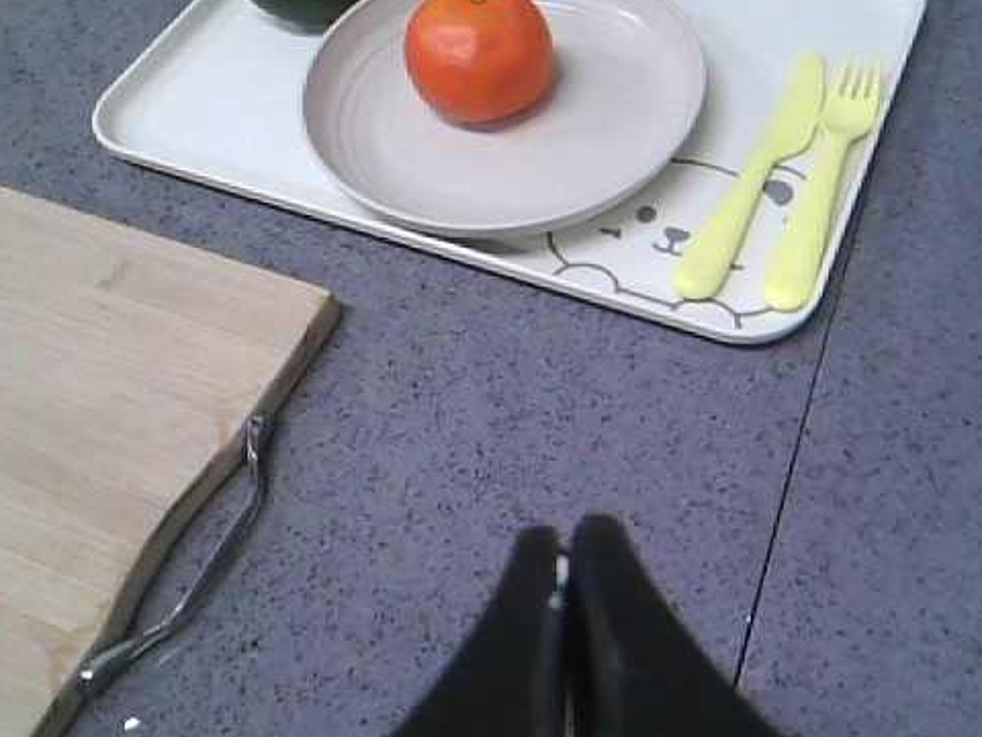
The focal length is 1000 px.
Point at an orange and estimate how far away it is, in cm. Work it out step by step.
Location: (477, 52)
Edges: (410, 73), (548, 27)
Size in the image = √((548 - 410)² + (73 - 27)²) = 145 px
Physical size ≈ 6.9 cm
Depth = focal length · physical size / size in the image = 1000 · 6.9 / 145 = 47.6 cm
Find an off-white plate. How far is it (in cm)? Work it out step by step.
Location: (610, 113)
Edges: (303, 95), (702, 95)
Size in the image = 702 - 303 = 399 px
Physical size ≈ 19.5 cm
Depth = focal length · physical size / size in the image = 1000 · 19.5 / 399 = 48.9 cm
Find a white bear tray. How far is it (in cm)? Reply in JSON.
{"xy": [815, 19], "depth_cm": 53.9}
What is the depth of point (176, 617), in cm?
36.7
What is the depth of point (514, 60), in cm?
47.0
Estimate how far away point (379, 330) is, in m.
0.443
